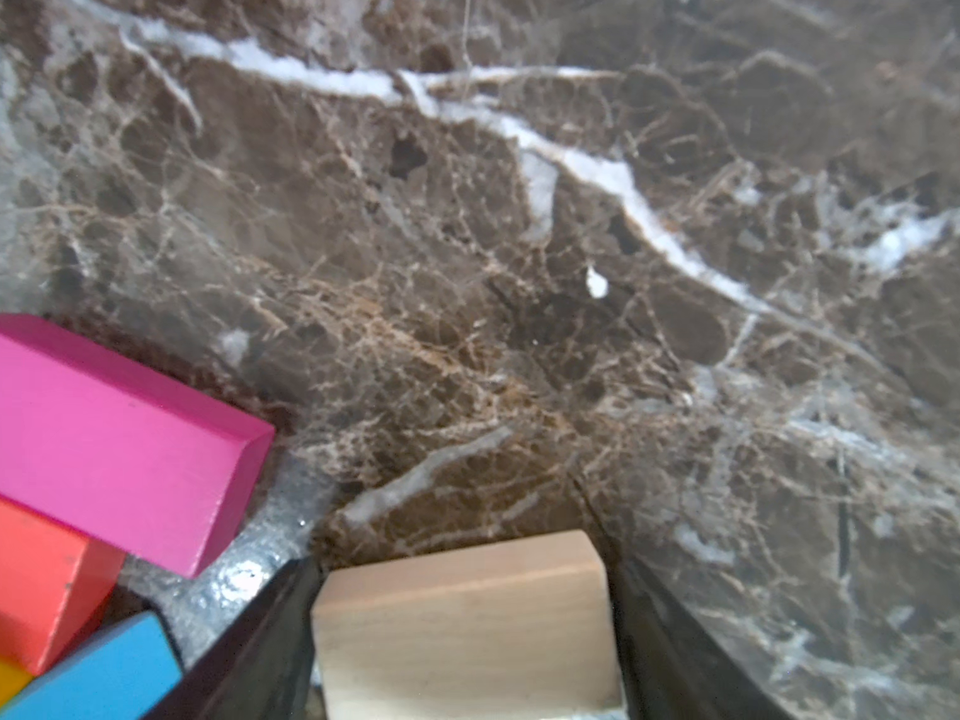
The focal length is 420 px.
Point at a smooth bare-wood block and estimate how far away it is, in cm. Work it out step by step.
Position in the image: (475, 632)
Endpoints: (317, 659), (610, 618)
Size in the image = sqrt((610 - 317)^2 + (659 - 618)^2) = 296 px
Actual size: about 5.9 cm
Distance = focal length * actual size / size in the image = 420 * 5.9 / 296 = 8.4 cm
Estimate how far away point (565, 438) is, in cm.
9.6
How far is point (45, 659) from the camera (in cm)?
8.3
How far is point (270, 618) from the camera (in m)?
0.075
